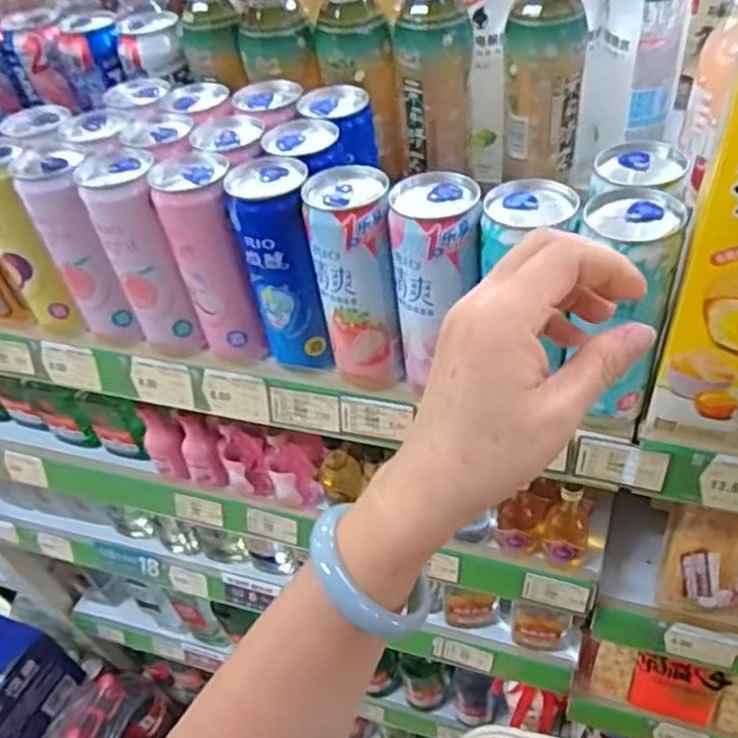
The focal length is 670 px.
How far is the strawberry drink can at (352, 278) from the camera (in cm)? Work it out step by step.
Edges: (345, 165), (361, 387)
Physical size ≈ 15.4 cm
Size in pixels = sqrt((361 - 345)^2 + (387 - 165)^2) = 223 px
Distance from the camera = focal length * physical size / size in pixels = 670 * 15.4 / 223 = 46.3 cm
